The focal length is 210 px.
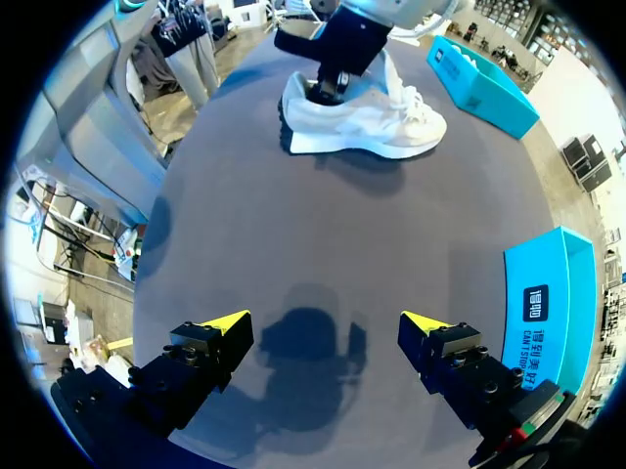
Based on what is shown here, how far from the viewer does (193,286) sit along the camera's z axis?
237mm

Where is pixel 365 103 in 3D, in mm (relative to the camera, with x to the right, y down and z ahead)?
(49, -174, 216)

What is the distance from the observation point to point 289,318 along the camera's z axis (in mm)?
236

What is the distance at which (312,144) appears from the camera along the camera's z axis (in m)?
0.290

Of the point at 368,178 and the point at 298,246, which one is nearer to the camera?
the point at 298,246

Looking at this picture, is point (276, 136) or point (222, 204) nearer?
point (222, 204)

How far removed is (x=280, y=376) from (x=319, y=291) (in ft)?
0.406

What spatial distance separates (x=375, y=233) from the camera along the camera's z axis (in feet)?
0.897

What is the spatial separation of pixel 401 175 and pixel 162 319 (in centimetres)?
43.6

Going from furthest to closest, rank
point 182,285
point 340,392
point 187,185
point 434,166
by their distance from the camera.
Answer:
point 434,166
point 187,185
point 182,285
point 340,392

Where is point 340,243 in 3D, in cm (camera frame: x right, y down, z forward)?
(1.8, 0.5, 26.6)

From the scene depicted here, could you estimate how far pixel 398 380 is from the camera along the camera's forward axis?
0.216 metres

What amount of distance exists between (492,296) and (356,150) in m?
0.339

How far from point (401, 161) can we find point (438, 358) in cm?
31.6

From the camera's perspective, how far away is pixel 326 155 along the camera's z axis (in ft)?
1.007

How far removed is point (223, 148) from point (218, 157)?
0.023 meters

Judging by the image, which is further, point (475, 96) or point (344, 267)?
point (475, 96)

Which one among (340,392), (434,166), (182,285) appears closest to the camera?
(340,392)

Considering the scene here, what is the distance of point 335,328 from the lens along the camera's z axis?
0.235m

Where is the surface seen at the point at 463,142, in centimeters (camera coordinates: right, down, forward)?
(30.6, -22.0, 34.9)

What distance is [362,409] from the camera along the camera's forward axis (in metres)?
0.202

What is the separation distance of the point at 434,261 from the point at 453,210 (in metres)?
0.100

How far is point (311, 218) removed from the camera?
27.5cm
